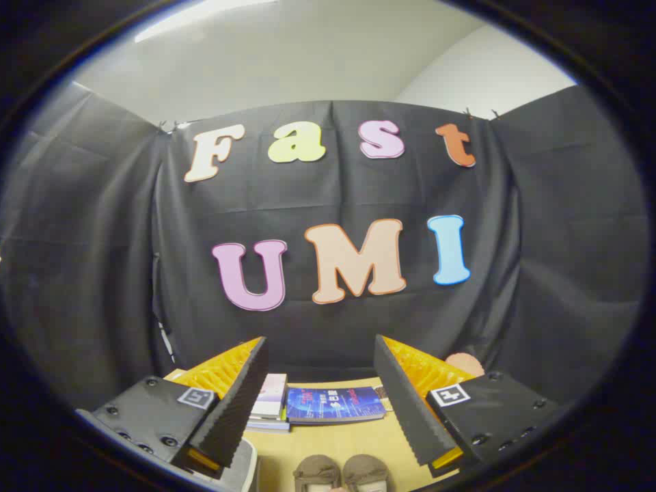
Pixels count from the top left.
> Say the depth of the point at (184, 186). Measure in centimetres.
around 85.3 centimetres
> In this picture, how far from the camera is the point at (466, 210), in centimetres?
around 84.2 centimetres
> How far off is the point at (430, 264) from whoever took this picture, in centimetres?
around 84.0 centimetres
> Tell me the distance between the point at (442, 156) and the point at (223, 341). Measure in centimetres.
around 135.7 centimetres
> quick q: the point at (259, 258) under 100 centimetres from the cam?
yes
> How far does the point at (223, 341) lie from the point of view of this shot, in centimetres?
around 81.2 centimetres
